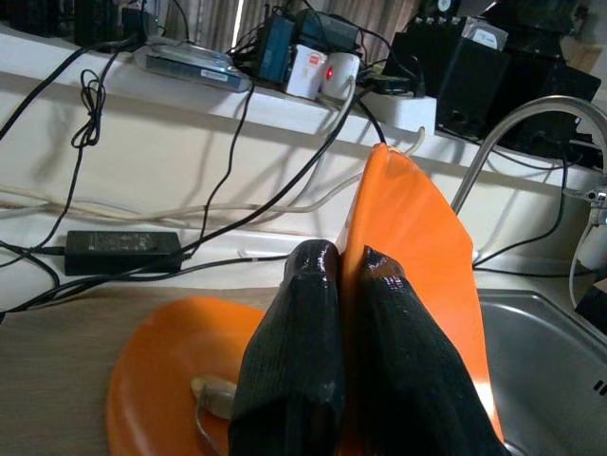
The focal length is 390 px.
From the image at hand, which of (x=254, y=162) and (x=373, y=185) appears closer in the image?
(x=373, y=185)

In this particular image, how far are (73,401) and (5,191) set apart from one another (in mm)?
277

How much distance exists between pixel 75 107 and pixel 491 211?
0.680 m

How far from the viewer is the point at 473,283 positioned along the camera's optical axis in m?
0.191

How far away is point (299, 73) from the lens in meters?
0.528

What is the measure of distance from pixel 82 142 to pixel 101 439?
271mm

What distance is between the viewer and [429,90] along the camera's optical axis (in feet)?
2.143

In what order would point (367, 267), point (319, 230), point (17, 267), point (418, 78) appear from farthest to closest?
1. point (319, 230)
2. point (418, 78)
3. point (17, 267)
4. point (367, 267)

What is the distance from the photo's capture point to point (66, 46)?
1.310 feet

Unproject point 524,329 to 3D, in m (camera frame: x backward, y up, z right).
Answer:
(-0.677, -0.179, 0.383)

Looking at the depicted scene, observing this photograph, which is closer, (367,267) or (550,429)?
(367,267)

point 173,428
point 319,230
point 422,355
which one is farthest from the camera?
point 319,230

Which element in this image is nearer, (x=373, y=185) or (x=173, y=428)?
(x=373, y=185)

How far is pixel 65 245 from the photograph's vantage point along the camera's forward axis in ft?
1.520

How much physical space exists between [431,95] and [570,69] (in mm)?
244

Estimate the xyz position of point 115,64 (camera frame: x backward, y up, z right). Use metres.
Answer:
(-0.403, 0.173, -0.204)

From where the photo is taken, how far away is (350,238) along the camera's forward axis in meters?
0.093

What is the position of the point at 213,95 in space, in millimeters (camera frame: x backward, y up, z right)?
(-445, 154, -109)

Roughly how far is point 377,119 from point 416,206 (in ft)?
1.364

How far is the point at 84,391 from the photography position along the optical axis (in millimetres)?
317

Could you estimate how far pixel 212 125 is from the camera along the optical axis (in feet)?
1.606

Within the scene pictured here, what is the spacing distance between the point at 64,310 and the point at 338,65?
0.428 metres

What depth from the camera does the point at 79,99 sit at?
1.419 ft
